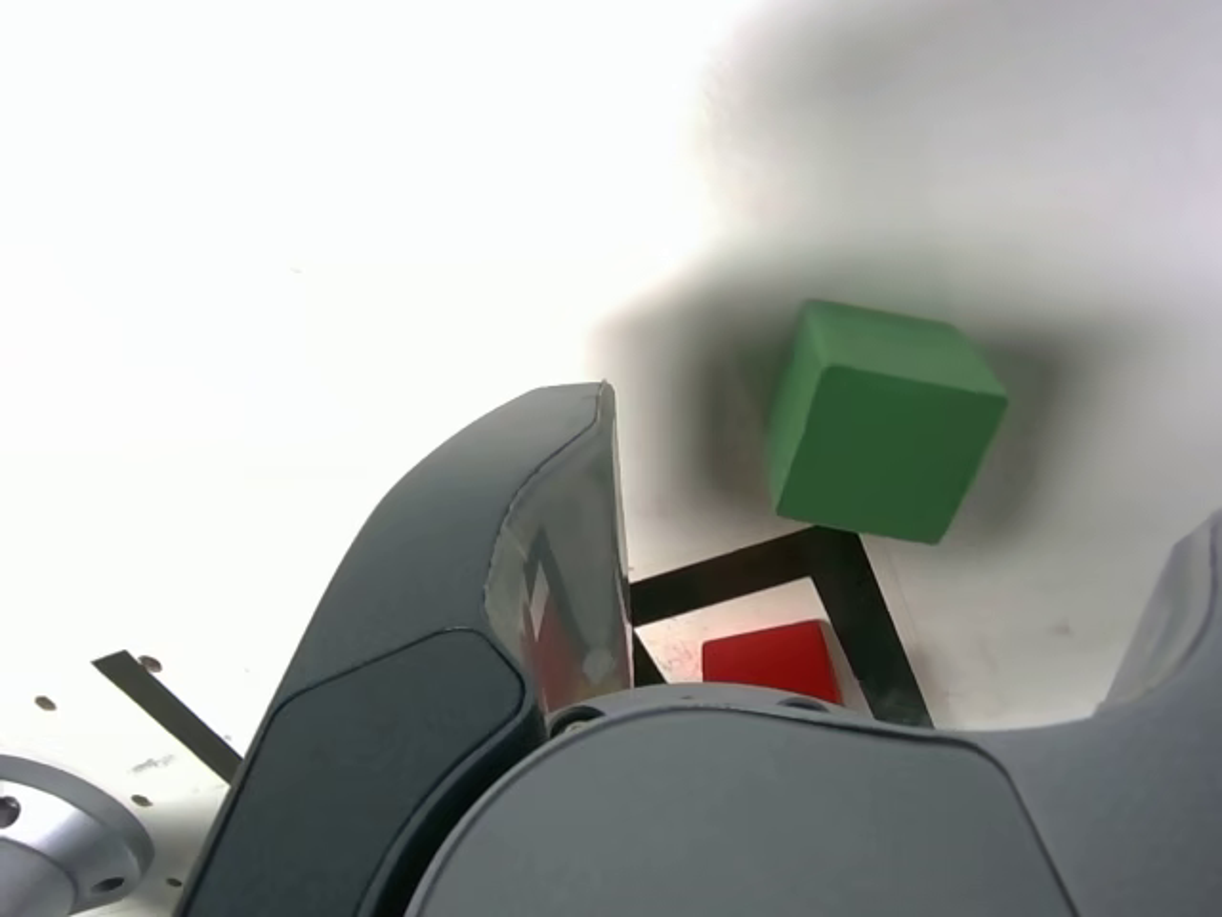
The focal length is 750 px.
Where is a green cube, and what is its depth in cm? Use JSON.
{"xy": [888, 405], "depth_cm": 15.6}
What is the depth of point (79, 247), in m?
0.200
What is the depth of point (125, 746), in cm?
31.9
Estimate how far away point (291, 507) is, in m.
0.239
